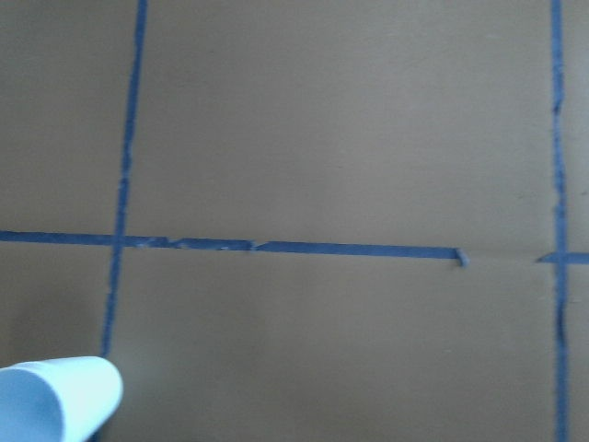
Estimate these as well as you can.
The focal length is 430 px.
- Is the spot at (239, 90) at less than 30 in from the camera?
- Yes
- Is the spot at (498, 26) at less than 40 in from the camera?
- Yes
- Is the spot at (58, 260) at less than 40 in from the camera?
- Yes
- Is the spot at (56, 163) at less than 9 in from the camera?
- No
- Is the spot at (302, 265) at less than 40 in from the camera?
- Yes
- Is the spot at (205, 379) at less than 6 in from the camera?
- No
